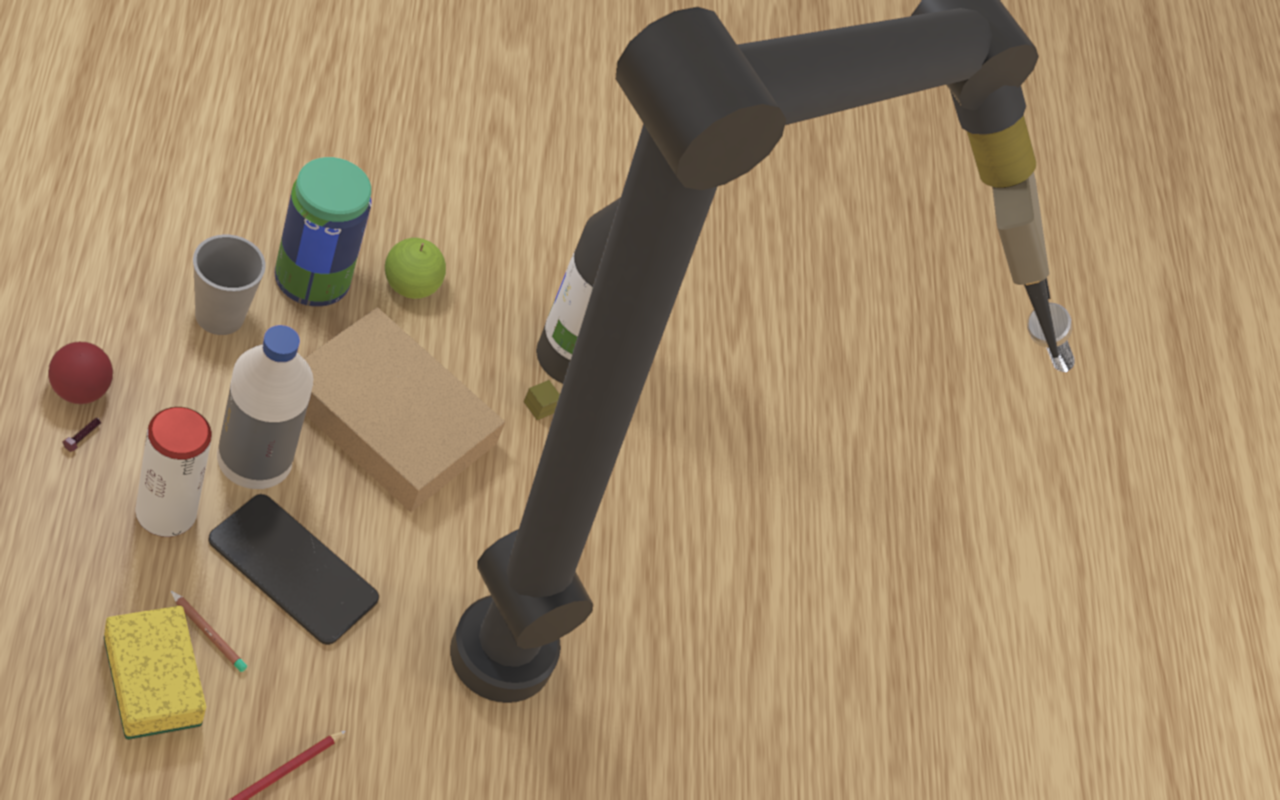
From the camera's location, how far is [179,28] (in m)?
2.074

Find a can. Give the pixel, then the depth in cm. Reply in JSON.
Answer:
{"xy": [173, 471], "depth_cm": 163.8}

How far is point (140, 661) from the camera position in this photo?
5.298 feet

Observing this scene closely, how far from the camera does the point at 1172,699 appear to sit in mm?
1935

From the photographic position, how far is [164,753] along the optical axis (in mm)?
1612

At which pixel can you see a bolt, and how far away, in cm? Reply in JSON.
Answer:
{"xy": [80, 435], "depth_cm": 174.9}

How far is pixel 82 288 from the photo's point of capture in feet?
6.073

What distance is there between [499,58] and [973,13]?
800 millimetres

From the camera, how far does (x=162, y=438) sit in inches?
64.00

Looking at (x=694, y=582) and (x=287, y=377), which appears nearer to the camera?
(x=287, y=377)

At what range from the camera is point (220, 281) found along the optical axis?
1.871 m

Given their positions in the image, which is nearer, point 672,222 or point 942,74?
point 672,222

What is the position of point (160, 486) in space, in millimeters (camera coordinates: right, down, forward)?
(-406, 73, 1659)

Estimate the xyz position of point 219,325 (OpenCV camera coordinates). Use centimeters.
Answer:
(-39.7, -7.0, 184.9)

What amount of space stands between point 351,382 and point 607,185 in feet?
1.414

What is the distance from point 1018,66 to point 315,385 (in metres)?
0.705

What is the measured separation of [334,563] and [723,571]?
0.374 metres

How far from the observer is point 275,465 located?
1756 mm

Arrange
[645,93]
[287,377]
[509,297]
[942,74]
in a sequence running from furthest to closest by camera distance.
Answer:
[509,297] → [287,377] → [942,74] → [645,93]
